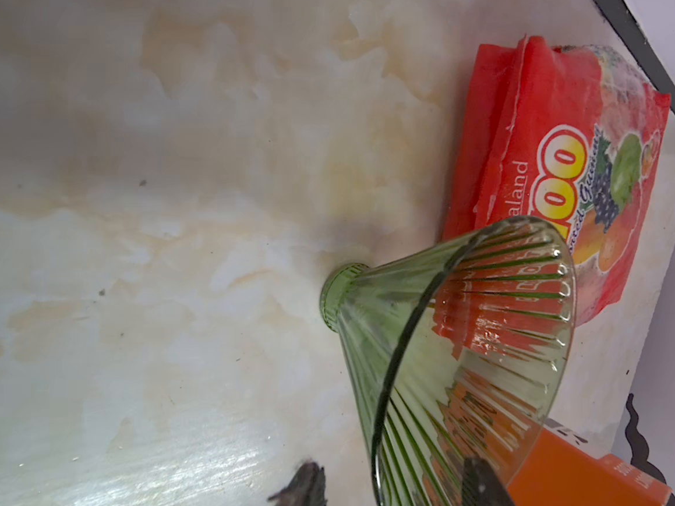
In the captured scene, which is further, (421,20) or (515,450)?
(421,20)

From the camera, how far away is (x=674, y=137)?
38.5 cm

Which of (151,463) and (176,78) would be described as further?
(151,463)

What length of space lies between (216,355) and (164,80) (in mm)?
87

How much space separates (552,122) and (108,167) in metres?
0.163

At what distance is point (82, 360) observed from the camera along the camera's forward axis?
0.418 ft

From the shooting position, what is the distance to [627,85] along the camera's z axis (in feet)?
0.616

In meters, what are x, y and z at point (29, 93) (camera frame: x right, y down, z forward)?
(-0.074, -0.036, 0.109)

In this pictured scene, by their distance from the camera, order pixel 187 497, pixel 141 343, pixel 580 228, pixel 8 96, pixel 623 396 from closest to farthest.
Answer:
pixel 8 96, pixel 141 343, pixel 187 497, pixel 580 228, pixel 623 396

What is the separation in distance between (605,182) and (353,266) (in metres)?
0.136

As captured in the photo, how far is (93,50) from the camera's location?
0.113 meters

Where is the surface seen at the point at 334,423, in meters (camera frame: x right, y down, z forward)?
(0.000, 0.078, 0.191)

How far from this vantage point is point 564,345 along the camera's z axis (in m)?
0.138

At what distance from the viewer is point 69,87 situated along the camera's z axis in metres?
0.112

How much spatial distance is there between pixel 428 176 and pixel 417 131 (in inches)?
0.84

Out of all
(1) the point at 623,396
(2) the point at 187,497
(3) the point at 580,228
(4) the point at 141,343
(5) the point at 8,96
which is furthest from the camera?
(1) the point at 623,396

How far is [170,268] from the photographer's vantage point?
0.443 feet

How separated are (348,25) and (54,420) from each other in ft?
0.510

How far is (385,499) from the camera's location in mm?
98

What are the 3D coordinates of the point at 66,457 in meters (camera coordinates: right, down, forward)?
(-0.082, 0.059, 0.131)

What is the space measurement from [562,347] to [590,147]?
92mm

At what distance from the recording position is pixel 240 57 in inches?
5.21

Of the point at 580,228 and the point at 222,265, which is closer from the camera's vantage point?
the point at 222,265
